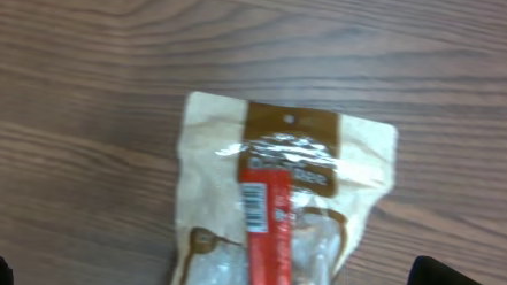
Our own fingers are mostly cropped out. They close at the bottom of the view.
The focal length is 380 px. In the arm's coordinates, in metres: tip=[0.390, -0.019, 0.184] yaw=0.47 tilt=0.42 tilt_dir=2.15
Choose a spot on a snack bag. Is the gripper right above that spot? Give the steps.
Snack bag: pixel (287, 168)
Going straight down, the gripper lands at: (213, 184)
Error right in the picture ~ 0.052 m
Error up in the picture ~ 0.013 m
Picture right, in the arm's axes = (cos(yaw), sin(yaw)) = (cos(0.47), sin(0.47)) = (0.892, 0.453)
Picture up, in the arm's axes = (-sin(yaw), cos(yaw)) = (-0.453, 0.892)
Move = error right * picture right + error up * picture up = 0.052 * (0.892, 0.453) + 0.013 * (-0.453, 0.892) = (0.040, 0.035) m
Target = tip + move = (0.390, -0.019) + (0.040, 0.035) = (0.430, 0.016) m
Distance to move = sqrt(0.040**2 + 0.035**2) = 0.053 m
Lined up (within 0.02 m)? 0.053 >= 0.02, so no
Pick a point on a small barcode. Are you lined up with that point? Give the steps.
Small barcode: pixel (252, 189)
Going straight down, the gripper lands at: (213, 184)
Error right in the picture ~ 0.026 m
Error up in the picture ~ -0.001 m
Picture right, in the arm's axes = (cos(yaw), sin(yaw)) = (cos(0.47), sin(0.47)) = (0.892, 0.453)
Picture up, in the arm's axes = (-sin(yaw), cos(yaw)) = (-0.453, 0.892)
Move = error right * picture right + error up * picture up = 0.026 * (0.892, 0.453) + (-0.001) * (-0.453, 0.892) = (0.024, 0.011) m
Target = tip + move = (0.390, -0.019) + (0.024, 0.011) = (0.414, -0.008) m
Distance to move = sqrt(0.024**2 + 0.011**2) = 0.026 m
Lined up (within 0.02 m)? 0.026 >= 0.02, so no
